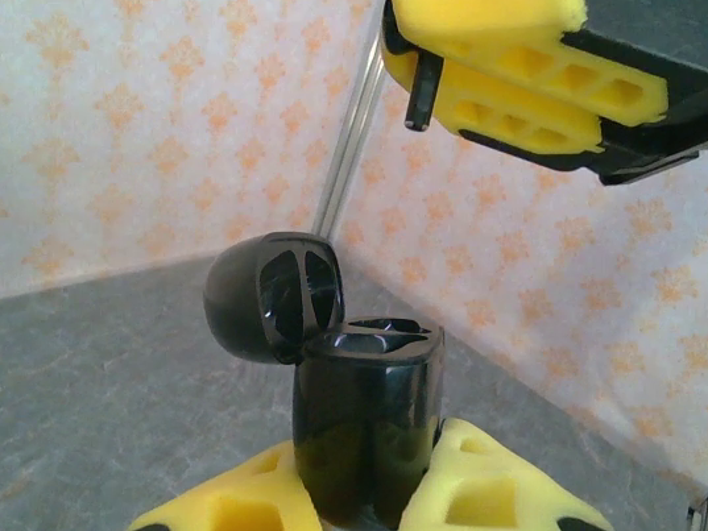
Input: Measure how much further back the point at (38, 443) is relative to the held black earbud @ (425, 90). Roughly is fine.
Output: The gap is 322 millimetres.
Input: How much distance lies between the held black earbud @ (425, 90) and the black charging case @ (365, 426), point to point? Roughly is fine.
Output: It comes to 85 millimetres.
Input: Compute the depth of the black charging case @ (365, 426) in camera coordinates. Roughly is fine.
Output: 66 millimetres from the camera.
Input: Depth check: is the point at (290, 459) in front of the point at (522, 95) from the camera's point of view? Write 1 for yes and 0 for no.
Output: 1
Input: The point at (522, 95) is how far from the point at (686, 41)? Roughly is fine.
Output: My estimate is 39 millimetres.
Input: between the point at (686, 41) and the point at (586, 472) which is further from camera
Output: Farther: the point at (586, 472)
